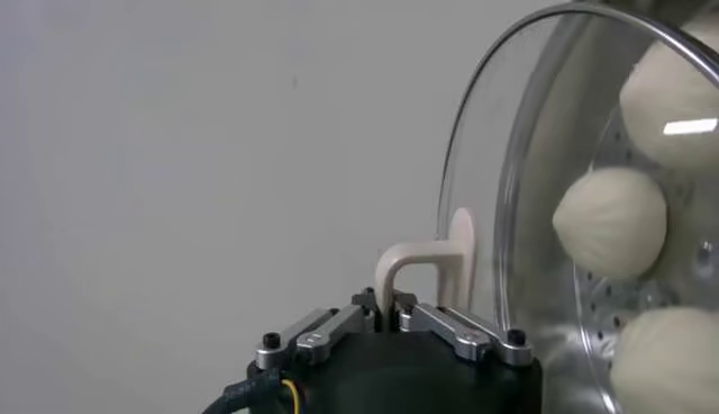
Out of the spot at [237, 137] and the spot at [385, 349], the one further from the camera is the spot at [237, 137].
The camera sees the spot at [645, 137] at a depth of 201 millimeters.
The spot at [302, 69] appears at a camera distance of 507 millimeters.
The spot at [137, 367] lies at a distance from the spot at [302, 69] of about 506 millimeters.
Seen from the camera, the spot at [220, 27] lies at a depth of 508 millimeters.
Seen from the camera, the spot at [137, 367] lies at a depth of 555 millimeters.
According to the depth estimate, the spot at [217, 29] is 508 millimeters from the camera.
